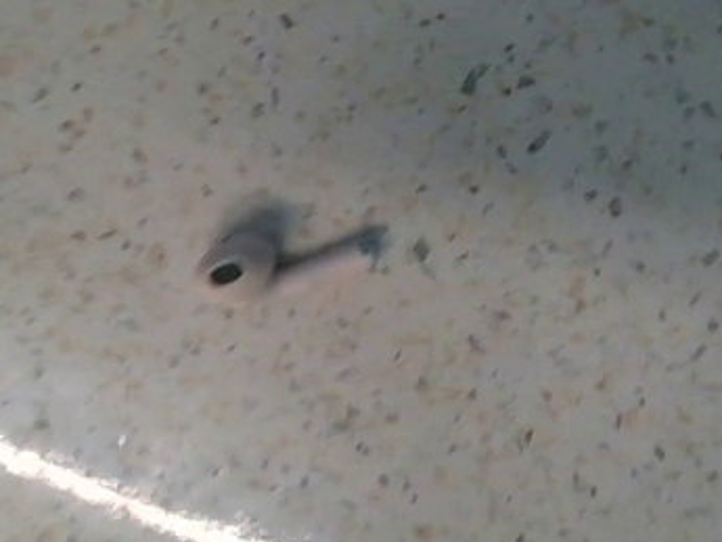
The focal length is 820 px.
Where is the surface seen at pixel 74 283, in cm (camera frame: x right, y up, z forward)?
(-5.8, -0.3, 16.1)

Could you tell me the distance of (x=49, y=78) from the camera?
152mm

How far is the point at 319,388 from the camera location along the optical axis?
0.163 meters

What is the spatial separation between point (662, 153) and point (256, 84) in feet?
0.240

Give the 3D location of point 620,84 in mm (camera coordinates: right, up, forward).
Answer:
(44, 32, 149)

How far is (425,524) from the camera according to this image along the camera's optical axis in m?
0.168

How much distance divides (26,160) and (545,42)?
3.92 inches

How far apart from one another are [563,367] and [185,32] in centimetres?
9.5

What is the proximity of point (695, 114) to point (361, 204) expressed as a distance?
0.195ft

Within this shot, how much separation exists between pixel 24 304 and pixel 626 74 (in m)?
0.122

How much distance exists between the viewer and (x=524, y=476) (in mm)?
165

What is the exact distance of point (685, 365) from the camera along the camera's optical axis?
159mm

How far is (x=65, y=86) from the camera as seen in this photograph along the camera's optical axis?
0.501 ft

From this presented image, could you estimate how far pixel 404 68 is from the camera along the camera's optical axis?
150 mm

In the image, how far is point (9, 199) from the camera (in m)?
0.157

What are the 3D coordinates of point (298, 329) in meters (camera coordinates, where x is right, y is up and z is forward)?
(-0.013, -0.012, 0.161)

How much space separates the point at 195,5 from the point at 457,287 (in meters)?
0.071

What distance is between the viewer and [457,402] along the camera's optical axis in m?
0.162
